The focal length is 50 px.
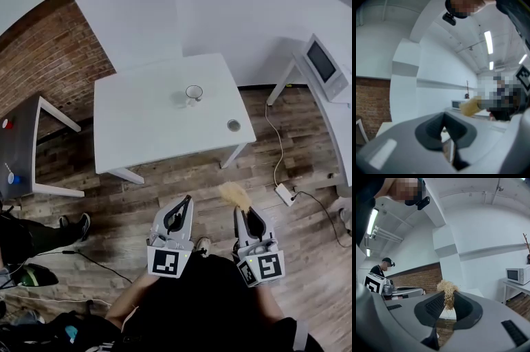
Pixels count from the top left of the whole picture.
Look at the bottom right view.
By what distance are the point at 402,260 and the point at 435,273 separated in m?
1.403

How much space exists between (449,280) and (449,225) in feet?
3.629

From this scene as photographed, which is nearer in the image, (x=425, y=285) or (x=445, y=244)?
(x=445, y=244)

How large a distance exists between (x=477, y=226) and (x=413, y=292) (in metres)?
1.477

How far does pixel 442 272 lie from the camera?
1.048m

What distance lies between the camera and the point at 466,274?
3.492ft

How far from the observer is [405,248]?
1646mm

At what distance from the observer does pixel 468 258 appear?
1060mm

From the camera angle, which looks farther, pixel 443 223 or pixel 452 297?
pixel 443 223

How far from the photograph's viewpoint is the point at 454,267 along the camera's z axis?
957 millimetres

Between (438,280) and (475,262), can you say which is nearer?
(475,262)

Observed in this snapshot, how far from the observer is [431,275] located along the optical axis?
4.430 feet

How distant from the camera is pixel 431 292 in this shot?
132.2 centimetres

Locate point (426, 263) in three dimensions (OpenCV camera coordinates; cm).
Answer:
(-41.2, -3.8, 126.4)

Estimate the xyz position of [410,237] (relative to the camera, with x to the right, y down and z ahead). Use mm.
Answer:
(-1202, -969, 1612)

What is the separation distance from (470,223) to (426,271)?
1670mm

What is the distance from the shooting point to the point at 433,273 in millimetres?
1332
